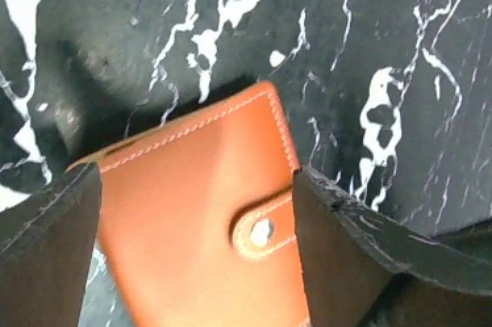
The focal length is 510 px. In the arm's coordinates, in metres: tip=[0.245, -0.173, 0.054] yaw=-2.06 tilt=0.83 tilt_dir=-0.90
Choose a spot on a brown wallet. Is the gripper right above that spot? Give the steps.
Brown wallet: pixel (196, 225)
Where the gripper would land: (156, 155)
Gap right in the picture ≈ 0.016 m
Gap up in the picture ≈ -0.028 m
Picture right, in the arm's axes = (cos(yaw), sin(yaw)) = (cos(-2.06), sin(-2.06)) = (-0.470, -0.883)
Picture up, in the arm's axes = (-sin(yaw), cos(yaw)) = (0.883, -0.470)
Move = gap right * picture right + gap up * picture up = 0.016 * (-0.470, -0.883) + (-0.028) * (0.883, -0.470) = (-0.032, -0.001) m
Target = tip + move = (0.245, -0.173) + (-0.032, -0.001) = (0.213, -0.174) m
Length of the move = sqrt((-0.032)^2 + (-0.001)^2) = 0.032 m
Lined up (within 0.02 m)? 0.032 >= 0.02, so no
